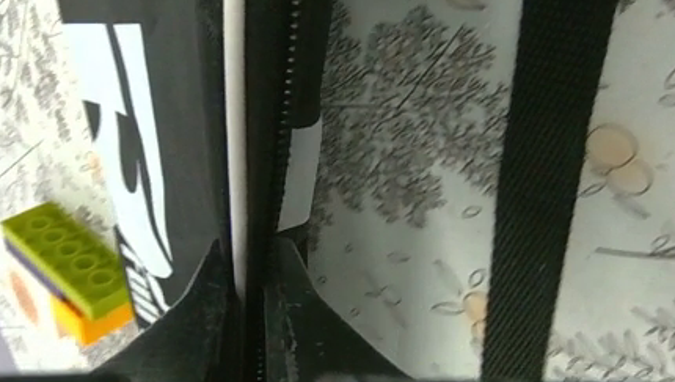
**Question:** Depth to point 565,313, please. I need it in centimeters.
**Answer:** Roughly 17.3 cm.

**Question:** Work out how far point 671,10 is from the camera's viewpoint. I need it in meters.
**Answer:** Maybe 0.131 m.

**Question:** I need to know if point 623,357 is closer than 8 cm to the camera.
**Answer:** no

